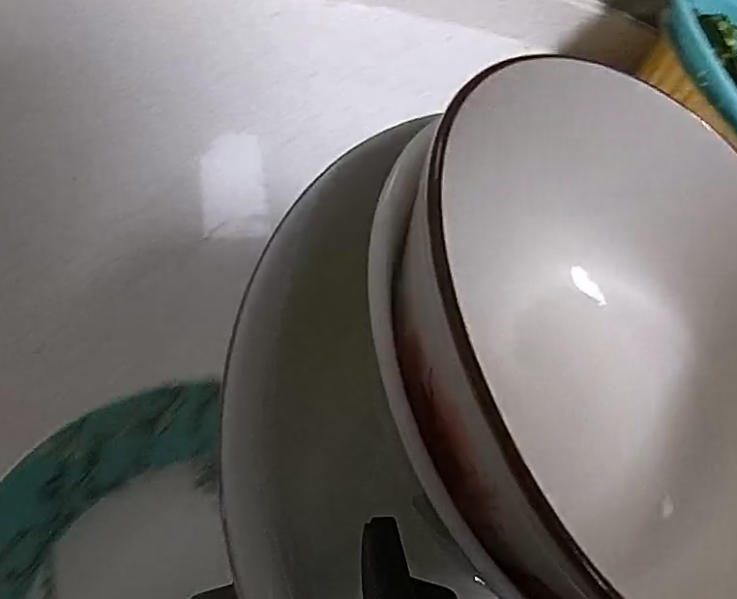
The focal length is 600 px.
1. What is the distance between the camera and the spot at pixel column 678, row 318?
About 163 mm from the camera.
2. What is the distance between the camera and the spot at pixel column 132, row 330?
About 266 mm from the camera.
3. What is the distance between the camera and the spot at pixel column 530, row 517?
About 84 mm from the camera.
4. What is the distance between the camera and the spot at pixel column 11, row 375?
About 233 mm from the camera.
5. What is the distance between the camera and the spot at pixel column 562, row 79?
About 132 mm from the camera.
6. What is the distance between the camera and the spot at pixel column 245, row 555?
About 88 mm from the camera.
